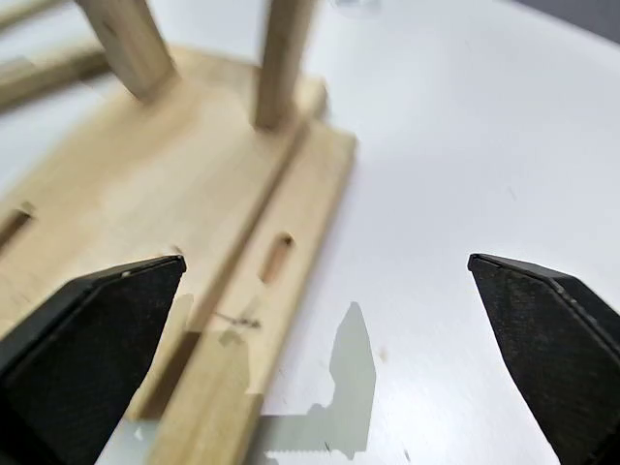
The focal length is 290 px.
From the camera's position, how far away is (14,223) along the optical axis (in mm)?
163

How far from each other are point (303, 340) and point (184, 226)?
92 mm

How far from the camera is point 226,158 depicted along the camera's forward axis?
0.611 ft

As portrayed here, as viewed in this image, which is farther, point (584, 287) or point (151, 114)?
point (151, 114)

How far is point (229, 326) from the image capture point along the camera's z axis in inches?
5.65

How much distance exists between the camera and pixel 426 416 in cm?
14.6

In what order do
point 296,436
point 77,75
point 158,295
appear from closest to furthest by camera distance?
point 158,295
point 296,436
point 77,75

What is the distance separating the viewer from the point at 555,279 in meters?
0.066

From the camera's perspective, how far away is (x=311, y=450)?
13.8cm

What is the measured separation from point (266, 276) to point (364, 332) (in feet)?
0.207

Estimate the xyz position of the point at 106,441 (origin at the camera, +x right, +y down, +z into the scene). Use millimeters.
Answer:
(-47, 43, 65)

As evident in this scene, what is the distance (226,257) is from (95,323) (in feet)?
0.319

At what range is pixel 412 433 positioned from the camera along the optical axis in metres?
0.142

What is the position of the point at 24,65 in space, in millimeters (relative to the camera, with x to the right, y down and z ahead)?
(-243, -150, 235)

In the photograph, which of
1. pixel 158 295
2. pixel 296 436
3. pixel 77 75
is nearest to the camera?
pixel 158 295

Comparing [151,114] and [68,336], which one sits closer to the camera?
[68,336]

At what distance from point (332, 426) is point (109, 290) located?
0.122 m

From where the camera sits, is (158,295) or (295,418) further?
(295,418)

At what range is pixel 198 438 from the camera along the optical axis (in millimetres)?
123

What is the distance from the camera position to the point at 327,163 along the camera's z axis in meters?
0.193

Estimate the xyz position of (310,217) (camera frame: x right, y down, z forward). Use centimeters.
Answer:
(-0.5, -1.8, 17.4)

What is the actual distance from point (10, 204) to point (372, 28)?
0.335m

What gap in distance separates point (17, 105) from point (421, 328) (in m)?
0.351
